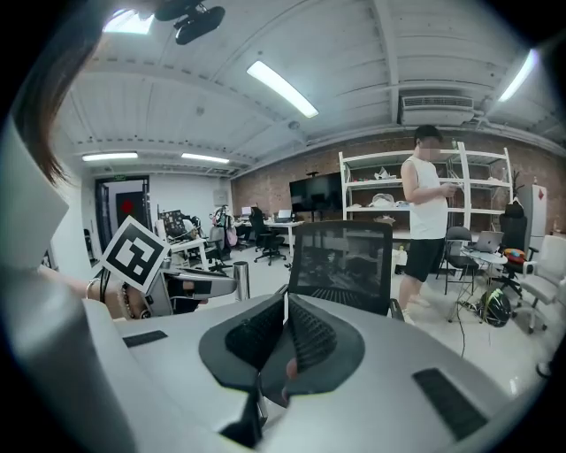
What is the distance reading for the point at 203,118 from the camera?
1911 millimetres

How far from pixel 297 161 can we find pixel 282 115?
4.501 ft

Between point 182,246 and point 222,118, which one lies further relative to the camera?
point 222,118

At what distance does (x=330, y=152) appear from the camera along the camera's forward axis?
290.7 cm

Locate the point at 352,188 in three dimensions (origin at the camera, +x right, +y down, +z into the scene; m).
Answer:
(1.399, -0.866, 2.600)

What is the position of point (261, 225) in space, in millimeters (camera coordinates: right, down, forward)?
(-564, -106, 3023)

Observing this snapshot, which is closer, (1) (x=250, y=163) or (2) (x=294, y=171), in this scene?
(2) (x=294, y=171)

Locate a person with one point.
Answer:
(429,204)

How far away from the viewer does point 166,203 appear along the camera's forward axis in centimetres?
386.8

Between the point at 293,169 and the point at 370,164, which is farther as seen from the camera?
the point at 293,169

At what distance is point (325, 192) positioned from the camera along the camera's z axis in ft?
8.862

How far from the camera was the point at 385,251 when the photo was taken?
1.713 ft

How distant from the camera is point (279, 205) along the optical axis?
4051 millimetres

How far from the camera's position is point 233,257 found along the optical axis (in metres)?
3.350

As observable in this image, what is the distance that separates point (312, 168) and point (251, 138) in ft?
5.797

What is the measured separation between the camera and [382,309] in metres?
0.459

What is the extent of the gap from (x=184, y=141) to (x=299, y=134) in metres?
2.864

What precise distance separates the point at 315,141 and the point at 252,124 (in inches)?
61.96
